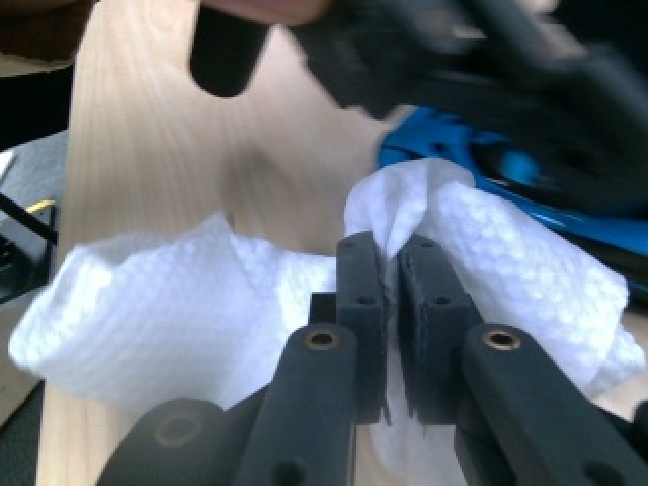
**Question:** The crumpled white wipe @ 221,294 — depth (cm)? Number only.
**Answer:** 9.8

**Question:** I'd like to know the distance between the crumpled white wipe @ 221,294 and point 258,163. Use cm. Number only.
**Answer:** 9.9

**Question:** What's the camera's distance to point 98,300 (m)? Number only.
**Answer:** 0.093

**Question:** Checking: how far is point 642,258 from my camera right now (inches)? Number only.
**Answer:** 3.7

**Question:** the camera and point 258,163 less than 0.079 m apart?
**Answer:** No

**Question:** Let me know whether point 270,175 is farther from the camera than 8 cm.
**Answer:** Yes

